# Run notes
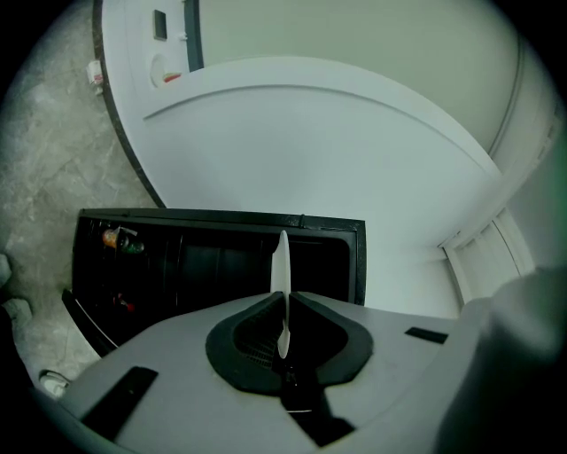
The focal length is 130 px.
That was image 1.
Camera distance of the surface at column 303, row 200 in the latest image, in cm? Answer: Somewhere near 65.5 cm.
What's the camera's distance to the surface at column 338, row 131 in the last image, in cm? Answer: It's 41.0 cm away.
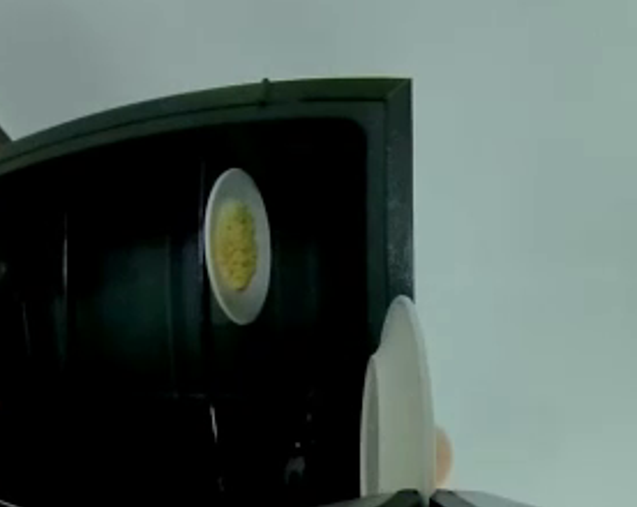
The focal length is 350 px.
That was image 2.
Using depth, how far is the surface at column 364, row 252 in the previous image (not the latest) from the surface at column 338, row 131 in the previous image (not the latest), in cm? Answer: Close to 45.0 cm.
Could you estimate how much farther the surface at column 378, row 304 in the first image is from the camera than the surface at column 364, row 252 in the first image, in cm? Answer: It's 58.7 cm farther away.
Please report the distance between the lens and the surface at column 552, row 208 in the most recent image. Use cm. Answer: Estimated at 82.8 cm.
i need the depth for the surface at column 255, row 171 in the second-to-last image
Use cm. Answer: Somewhere near 53.9 cm.
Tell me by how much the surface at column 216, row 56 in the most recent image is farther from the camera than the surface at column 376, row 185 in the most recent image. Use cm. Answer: By about 38.4 cm.
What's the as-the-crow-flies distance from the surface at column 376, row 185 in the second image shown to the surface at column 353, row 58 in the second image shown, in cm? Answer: Roughly 47.5 cm.
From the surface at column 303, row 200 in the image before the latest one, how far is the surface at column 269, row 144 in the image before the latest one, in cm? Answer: The distance is about 30.9 cm.
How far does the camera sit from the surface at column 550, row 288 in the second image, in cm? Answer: Estimated at 88.6 cm.
